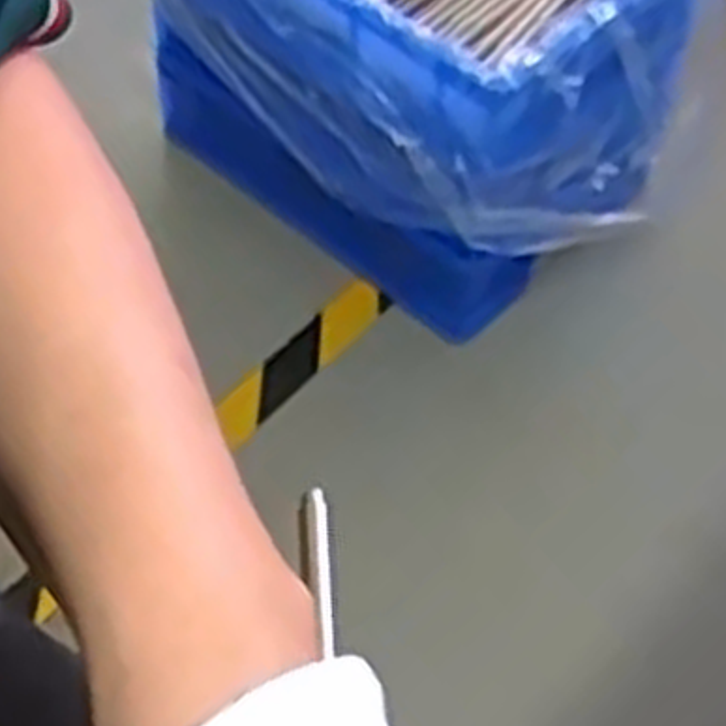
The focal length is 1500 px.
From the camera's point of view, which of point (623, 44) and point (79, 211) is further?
point (623, 44)

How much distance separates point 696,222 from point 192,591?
1.408 m

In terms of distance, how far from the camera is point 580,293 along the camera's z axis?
5.513 ft

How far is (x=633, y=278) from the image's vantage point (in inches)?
65.05

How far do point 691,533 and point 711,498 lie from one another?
0.043 meters

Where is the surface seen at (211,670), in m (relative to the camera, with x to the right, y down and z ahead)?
(-0.027, 0.054, 0.272)

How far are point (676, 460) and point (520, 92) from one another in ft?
2.124

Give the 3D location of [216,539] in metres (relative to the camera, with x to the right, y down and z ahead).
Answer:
(-0.029, 0.034, 0.298)

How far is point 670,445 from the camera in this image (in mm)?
1617

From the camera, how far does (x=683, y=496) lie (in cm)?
160.4

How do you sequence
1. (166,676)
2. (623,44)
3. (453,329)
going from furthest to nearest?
(453,329)
(623,44)
(166,676)

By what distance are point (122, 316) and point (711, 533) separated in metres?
1.329

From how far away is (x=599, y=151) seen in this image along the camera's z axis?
1.167 metres

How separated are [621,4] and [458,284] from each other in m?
0.277

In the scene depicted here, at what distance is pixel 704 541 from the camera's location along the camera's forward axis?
1.583 metres

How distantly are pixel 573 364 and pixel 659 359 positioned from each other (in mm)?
100

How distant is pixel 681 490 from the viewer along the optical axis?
1606mm

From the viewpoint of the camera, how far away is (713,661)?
5.124 ft

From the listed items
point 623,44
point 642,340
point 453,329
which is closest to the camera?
point 623,44

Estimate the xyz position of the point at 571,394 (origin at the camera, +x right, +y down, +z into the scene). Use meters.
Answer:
(0.232, 0.035, 1.676)

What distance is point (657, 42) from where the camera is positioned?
118.7cm

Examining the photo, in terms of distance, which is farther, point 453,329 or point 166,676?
point 453,329

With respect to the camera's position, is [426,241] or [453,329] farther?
[453,329]
